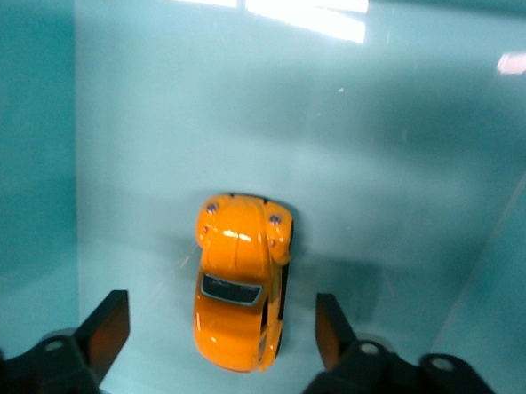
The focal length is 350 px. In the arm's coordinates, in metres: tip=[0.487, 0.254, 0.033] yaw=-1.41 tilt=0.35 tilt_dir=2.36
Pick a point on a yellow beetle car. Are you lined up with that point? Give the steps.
Yellow beetle car: at (239, 291)
Going straight down, the gripper lands at: (222, 314)
Offset right in the image ≈ 0.008 m
Offset up in the image ≈ 0.014 m
Image right, in the arm's axes = (cos(yaw), sin(yaw)) = (cos(-1.41), sin(-1.41)) = (0.160, -0.987)
Image up, in the arm's axes = (-sin(yaw), cos(yaw)) = (0.987, 0.160)
Move = offset right × image right + offset up × image up = 0.008 × (0.160, -0.987) + 0.014 × (0.987, 0.160) = (0.015, -0.006) m
New position = tip + move = (0.487, 0.254) + (0.015, -0.006) = (0.502, 0.248) m
Distance to move = √(0.015² + (-0.006)²) = 0.016 m
Lined up (within 0.02 m)? 0.016 < 0.02, so yes
